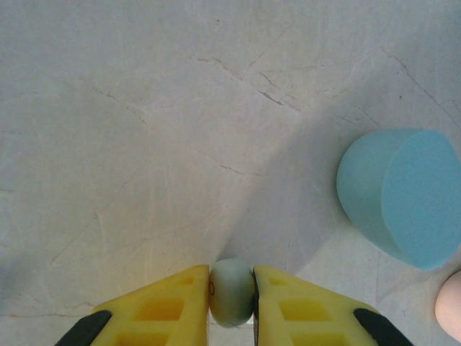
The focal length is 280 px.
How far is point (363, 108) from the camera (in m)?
0.112
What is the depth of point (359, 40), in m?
0.106
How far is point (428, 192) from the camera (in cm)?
9.7
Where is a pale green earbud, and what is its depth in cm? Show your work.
Position in the image: (232, 285)
Edge pixels: (231, 258), (231, 326)
Apparent size = 326 - 258 = 68 px
Real size ≈ 1.9 cm
Distance = focal length · real size / apparent size = 280 · 1.9 / 68 = 7.8 cm
